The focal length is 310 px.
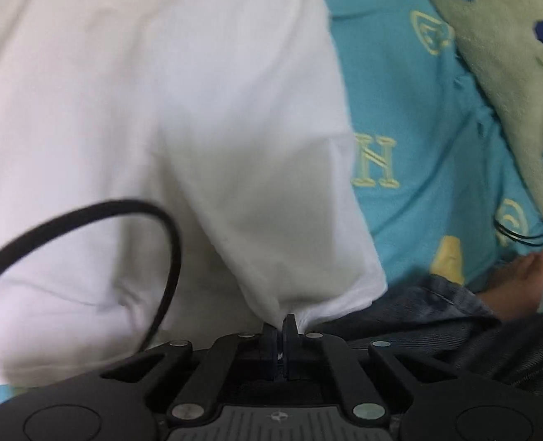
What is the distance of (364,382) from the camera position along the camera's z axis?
68mm

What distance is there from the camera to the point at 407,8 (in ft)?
0.888

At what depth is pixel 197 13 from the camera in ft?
0.620

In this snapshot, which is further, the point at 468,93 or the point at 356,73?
the point at 468,93

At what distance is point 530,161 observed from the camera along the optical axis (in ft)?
0.960

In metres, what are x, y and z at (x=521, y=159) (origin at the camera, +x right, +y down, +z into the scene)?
(0.331, -0.092, 0.305)

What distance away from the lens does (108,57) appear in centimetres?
17.5

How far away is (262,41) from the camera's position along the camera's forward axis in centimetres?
20.0

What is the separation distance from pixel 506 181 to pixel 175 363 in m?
0.422

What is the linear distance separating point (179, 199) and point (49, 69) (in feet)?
0.517

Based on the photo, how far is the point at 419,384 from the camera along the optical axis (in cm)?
6.3

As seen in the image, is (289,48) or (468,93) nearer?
(289,48)

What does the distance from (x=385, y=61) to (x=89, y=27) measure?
0.858 ft

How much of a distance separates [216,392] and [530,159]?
0.439 m

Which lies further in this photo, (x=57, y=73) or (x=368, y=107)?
(x=368, y=107)

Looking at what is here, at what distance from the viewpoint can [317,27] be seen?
0.719 ft

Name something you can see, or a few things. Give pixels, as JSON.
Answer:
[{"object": "black cable", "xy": [109, 209]}]

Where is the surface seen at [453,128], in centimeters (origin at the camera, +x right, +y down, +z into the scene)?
(19.4, -10.4, 28.0)
